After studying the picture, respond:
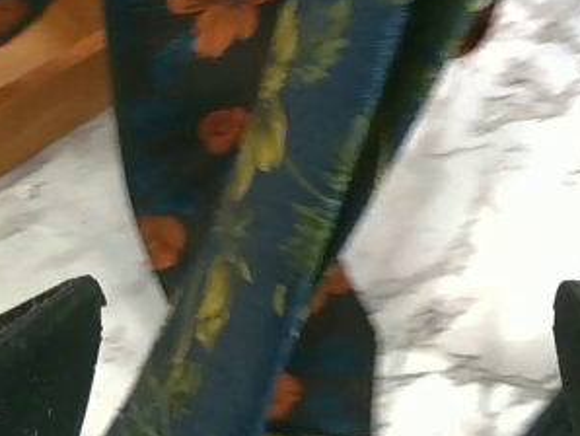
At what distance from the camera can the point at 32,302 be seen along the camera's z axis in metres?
0.134

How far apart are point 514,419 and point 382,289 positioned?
0.268 ft

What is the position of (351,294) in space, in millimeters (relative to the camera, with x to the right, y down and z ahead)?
(26, 33, 324)

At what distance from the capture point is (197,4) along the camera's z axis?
23.5 cm

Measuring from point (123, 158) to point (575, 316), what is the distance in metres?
0.181

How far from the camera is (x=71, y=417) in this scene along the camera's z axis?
138 mm

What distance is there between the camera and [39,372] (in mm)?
125

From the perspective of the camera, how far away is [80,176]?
1.086ft

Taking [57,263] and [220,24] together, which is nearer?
[220,24]

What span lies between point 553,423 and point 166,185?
19.8cm

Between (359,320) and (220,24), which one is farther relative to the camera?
(359,320)

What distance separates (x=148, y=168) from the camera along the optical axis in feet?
0.917

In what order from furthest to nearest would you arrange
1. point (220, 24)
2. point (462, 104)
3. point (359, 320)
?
1. point (462, 104)
2. point (359, 320)
3. point (220, 24)

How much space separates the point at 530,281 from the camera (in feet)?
1.189

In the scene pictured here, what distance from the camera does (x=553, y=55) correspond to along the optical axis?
1.419ft

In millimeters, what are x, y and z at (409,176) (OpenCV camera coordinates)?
(59, -21, 372)

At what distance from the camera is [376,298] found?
0.339 meters

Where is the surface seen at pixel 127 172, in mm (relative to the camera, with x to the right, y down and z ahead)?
(-57, -16, 277)

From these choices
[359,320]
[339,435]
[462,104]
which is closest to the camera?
[339,435]

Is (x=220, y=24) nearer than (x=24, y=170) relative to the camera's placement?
Yes

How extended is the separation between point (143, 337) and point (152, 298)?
0.017 metres

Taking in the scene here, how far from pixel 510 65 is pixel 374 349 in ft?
0.655

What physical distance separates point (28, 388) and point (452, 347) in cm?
24.7
